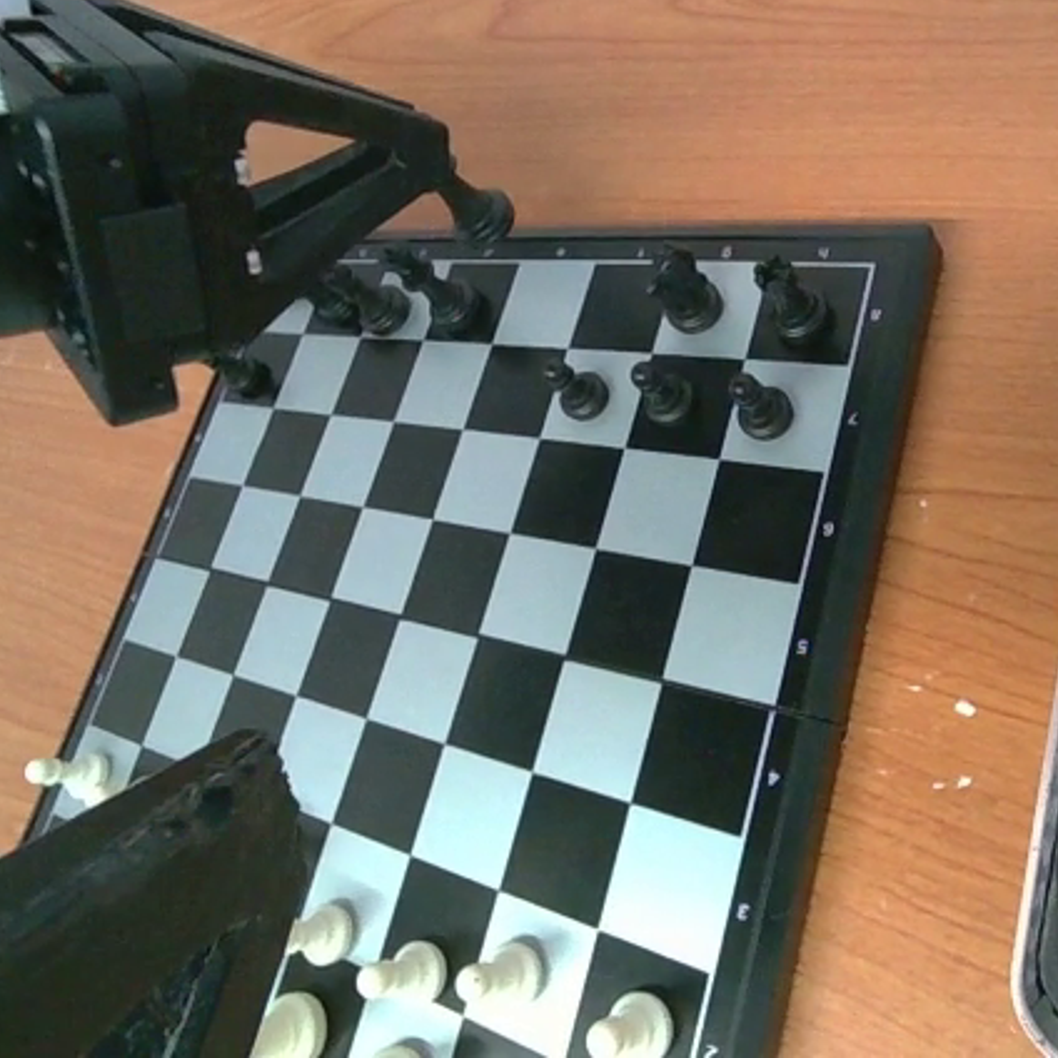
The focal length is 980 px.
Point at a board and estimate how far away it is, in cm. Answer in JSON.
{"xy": [542, 647], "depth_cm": 28.2}
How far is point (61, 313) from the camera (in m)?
0.20
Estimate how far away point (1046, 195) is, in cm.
28.3
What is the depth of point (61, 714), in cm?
38.3
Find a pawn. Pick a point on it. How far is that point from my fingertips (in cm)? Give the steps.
Where the fingertips would meet: at (687, 787), depth ≈ 9.6 cm
Pawn: at (642, 1009), depth ≈ 22.9 cm
Forward = object depth - fingertip depth = 22.9 - 9.6 = 13.3 cm
Right of the fingertips ≈ -0.9 cm
Down from the fingertips ≈ 9.8 cm
Distance = √(forward² + right² + down²) = √(13.3² + (-0.9)² + 9.8²) = 16.5 cm
